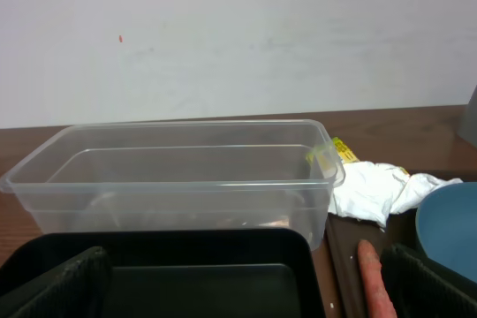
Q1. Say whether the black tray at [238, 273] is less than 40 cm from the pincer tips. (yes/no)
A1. Yes

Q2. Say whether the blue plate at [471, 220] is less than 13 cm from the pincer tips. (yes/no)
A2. No

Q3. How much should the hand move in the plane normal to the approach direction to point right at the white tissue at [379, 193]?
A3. 15.3 cm right, 10.8 cm down

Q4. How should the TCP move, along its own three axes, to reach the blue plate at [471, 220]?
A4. 24.4 cm right, 12.3 cm down, 17.7 cm forward

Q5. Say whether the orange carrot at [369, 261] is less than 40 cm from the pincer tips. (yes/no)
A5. Yes

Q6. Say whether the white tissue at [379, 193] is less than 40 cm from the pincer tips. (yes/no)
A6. Yes

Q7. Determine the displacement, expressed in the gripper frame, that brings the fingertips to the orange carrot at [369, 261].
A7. 11.4 cm right, 12.9 cm down, 12.5 cm forward

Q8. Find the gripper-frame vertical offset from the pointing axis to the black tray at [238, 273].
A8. 15.0 cm down

